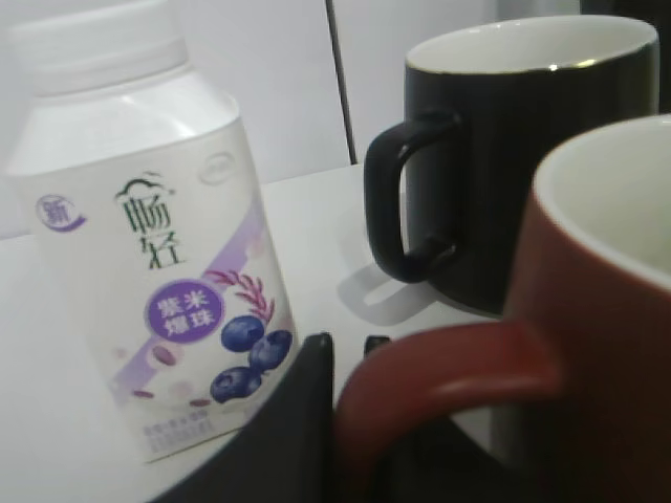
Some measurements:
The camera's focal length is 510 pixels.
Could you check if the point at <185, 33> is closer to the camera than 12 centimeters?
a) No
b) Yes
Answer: a
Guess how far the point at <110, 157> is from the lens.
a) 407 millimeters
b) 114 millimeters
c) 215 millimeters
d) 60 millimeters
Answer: b
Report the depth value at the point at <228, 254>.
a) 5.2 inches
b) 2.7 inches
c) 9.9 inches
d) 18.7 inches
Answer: a
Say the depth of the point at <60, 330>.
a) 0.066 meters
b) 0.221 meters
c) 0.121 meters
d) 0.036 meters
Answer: b
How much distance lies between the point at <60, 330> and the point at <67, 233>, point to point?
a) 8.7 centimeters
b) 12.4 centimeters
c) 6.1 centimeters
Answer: b
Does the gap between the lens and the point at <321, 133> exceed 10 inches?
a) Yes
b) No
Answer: a
